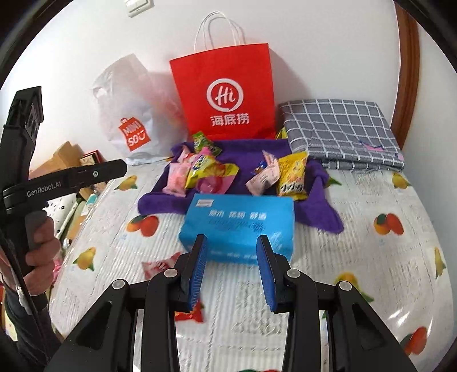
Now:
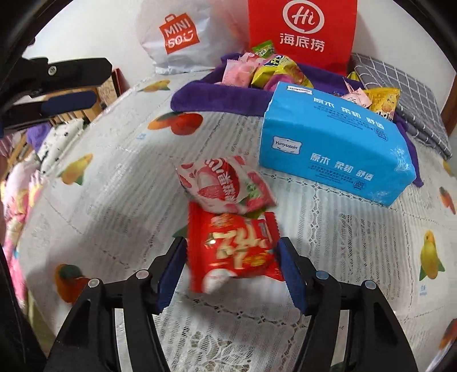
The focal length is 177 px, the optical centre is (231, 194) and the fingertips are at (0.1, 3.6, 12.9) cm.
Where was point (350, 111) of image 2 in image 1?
[236, 213]
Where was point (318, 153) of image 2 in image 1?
[213, 250]
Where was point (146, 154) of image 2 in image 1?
[129, 251]
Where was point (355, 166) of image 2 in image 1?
[241, 253]
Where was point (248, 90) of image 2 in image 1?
[181, 198]
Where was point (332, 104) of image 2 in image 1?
[224, 211]
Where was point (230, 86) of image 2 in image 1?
[170, 194]
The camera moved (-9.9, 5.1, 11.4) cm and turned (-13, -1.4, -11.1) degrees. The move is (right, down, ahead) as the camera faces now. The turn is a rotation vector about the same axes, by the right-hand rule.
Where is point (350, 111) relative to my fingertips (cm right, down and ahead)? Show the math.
In image 1: (236, 213)
Lens distortion: too large to triangulate
Estimated depth ≈ 12.5 cm
Right of the camera ≈ 11.1 cm
Down from the camera ≈ -7.8 cm
From the fingertips = (right, down, depth) − fingertips = (11.1, -7.8, 12.5) − (0.1, 3.6, 12.9) = (11.0, -11.4, -0.4) cm
Would the fingertips close on that exact spot? no
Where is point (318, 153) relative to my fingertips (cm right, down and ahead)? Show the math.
In image 1: (213, 250)
Lens distortion: too large to triangulate
Estimated depth ≈ 13.1 cm
Right of the camera ≈ 7.1 cm
Down from the camera ≈ -3.4 cm
From the fingertips = (right, down, depth) − fingertips = (7.1, -3.4, 13.1) − (0.1, 3.6, 12.9) = (7.0, -7.0, 0.2) cm
Would the fingertips close on that exact spot? no
